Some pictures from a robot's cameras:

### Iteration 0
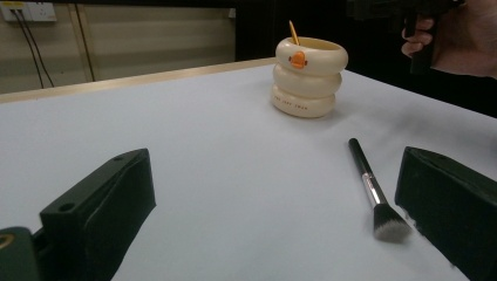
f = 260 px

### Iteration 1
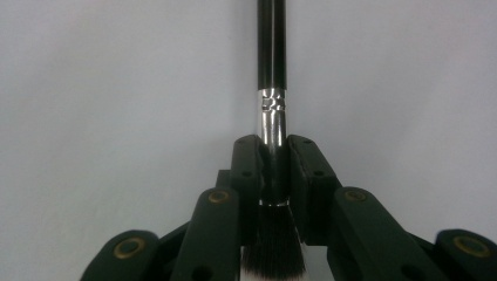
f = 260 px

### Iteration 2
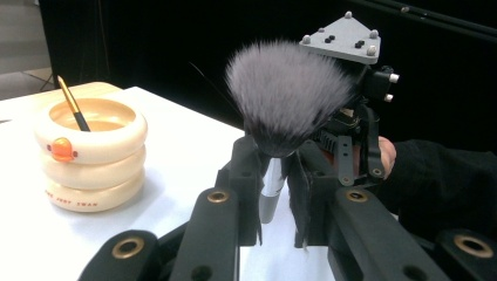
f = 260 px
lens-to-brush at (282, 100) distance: 68 millimetres
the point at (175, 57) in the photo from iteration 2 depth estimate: 1205 millimetres
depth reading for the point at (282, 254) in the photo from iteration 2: 292 millimetres
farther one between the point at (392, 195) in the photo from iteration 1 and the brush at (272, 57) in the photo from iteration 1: The point at (392, 195) in the photo from iteration 1
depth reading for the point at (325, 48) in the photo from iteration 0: 387 millimetres
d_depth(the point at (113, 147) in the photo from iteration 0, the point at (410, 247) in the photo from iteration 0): 69 millimetres
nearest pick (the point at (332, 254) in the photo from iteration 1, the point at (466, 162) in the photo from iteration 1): The point at (332, 254) in the photo from iteration 1
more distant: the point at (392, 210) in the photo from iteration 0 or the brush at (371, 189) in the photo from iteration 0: The brush at (371, 189) in the photo from iteration 0
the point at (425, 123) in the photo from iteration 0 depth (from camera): 402 millimetres
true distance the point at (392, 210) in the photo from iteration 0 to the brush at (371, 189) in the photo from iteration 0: 34 millimetres
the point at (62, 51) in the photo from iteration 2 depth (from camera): 1203 millimetres
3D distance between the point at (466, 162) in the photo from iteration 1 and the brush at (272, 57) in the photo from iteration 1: 116 millimetres
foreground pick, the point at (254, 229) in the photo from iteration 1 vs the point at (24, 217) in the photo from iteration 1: The point at (254, 229) in the photo from iteration 1
